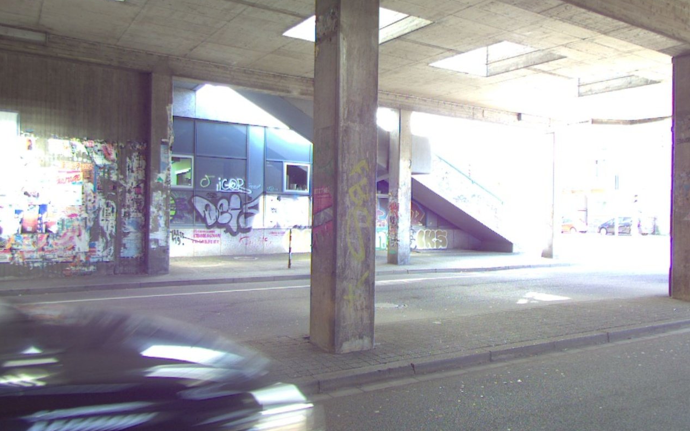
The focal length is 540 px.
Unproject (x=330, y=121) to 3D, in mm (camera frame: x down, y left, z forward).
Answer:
(-880, 142, 5219)

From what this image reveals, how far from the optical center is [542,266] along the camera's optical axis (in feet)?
51.4

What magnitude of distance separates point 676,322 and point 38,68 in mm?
12288

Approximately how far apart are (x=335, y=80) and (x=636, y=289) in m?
8.04

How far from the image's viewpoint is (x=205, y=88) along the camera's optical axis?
1642cm

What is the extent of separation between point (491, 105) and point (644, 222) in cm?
3545

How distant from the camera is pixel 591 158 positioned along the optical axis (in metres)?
53.7

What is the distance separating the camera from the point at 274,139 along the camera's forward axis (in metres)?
17.8

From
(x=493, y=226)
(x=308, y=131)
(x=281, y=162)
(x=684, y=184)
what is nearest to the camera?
(x=308, y=131)

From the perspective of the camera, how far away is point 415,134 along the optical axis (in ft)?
56.1

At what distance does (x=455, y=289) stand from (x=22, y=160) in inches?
358

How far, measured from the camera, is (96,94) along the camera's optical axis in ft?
38.4

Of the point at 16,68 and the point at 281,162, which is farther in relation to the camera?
the point at 281,162

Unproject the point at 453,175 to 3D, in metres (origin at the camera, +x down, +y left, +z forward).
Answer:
(-1.39, -3.92, 19.57)

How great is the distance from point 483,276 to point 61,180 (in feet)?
31.7

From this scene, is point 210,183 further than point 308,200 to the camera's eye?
Yes

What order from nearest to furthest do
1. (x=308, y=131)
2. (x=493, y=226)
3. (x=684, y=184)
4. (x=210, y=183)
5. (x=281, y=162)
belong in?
(x=308, y=131), (x=684, y=184), (x=210, y=183), (x=281, y=162), (x=493, y=226)

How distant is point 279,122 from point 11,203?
28.5 feet

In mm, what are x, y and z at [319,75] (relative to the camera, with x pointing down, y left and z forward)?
(-1358, 261, 5437)

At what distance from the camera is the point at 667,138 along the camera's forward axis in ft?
31.6

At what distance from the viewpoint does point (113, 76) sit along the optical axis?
467 inches

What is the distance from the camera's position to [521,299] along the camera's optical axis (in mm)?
9219

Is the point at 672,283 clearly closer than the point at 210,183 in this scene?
Yes
